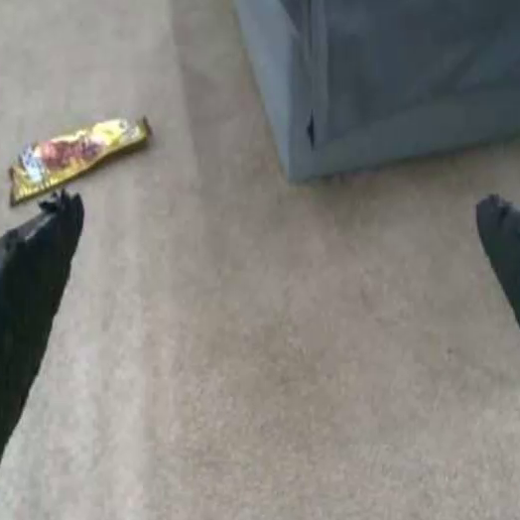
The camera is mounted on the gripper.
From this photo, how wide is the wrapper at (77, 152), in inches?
about 2.6 inches
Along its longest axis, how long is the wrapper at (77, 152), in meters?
about 0.198 meters
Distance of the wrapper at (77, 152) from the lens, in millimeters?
about 690 millimeters
